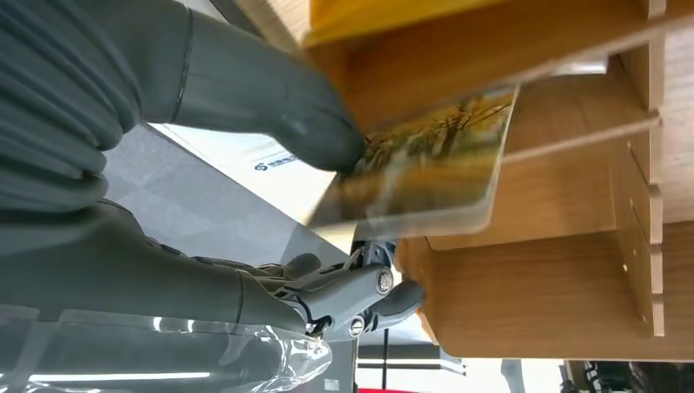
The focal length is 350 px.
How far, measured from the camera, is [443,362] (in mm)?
4812

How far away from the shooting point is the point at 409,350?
4.802 metres

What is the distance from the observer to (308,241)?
122.3 centimetres
